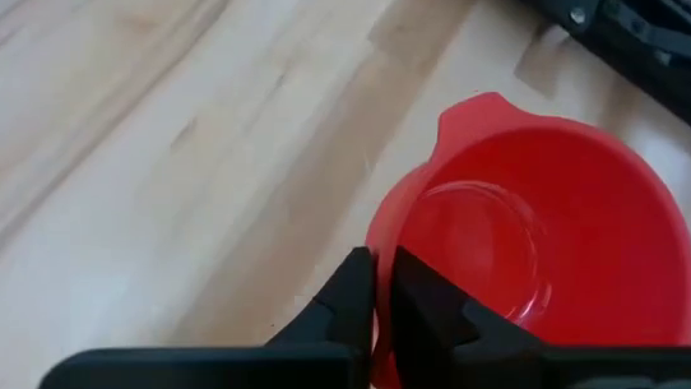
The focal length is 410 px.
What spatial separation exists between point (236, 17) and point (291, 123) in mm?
66

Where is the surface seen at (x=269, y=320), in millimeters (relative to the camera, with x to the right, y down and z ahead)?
(-35, 57, 187)

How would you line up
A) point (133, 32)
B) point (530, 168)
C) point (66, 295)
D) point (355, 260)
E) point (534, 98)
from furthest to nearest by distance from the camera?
point (534, 98)
point (133, 32)
point (66, 295)
point (530, 168)
point (355, 260)

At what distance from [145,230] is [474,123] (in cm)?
14.7

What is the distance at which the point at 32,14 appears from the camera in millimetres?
192

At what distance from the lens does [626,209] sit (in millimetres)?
124

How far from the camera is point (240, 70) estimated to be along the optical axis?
0.698ft

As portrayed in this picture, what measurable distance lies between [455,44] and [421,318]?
0.222 m

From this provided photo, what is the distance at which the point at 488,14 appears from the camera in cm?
26.6

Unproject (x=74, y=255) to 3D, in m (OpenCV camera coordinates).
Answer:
(-0.115, 0.026, 0.172)

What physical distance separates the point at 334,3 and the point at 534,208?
6.55 inches

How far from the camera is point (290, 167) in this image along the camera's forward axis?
0.207 metres

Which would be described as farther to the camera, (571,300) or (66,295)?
(66,295)

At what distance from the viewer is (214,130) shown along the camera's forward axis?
202 mm

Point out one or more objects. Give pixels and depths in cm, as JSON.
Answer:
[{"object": "bowl", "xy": [537, 248], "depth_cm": 14.4}]

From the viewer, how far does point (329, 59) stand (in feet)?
0.749

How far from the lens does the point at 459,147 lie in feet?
0.341

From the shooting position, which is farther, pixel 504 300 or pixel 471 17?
pixel 471 17
